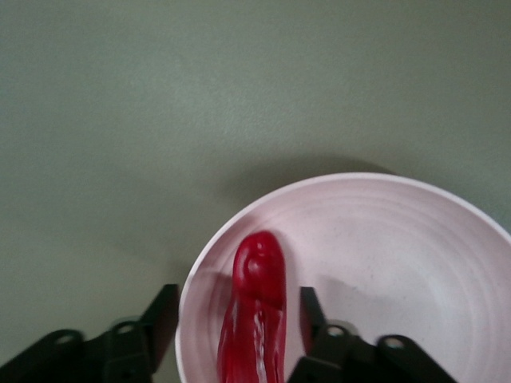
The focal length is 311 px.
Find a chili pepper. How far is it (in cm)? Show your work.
Pixel: (255, 306)
Edges: (228, 306), (286, 308)
Span in the image = √((286 - 228)² + (308 - 306)²) = 58 px
Actual span ≈ 3.2 cm
Distance = focal length · actual span / span in the image = 311 · 3.2 / 58 = 17.2 cm
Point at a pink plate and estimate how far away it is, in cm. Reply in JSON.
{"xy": [399, 264], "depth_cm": 17.4}
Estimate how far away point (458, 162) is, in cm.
17.1
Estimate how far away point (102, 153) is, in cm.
19.6
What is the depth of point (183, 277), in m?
0.200
